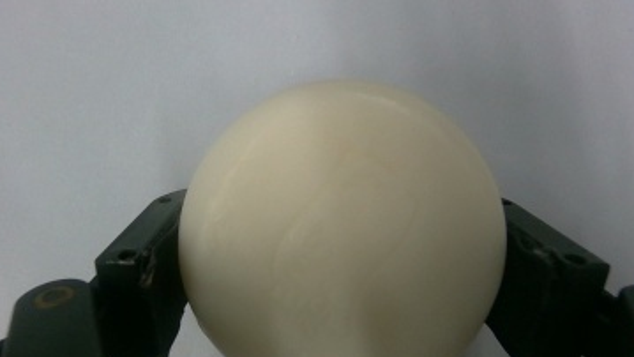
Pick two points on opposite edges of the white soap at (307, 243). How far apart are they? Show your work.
Physical size ~ 5.6 cm
Edge pixels: (181, 243), (504, 243)
Size in the image = 504 - 181 = 323 px
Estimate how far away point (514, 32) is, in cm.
10.5
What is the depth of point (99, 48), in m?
0.109
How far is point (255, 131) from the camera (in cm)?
6.5
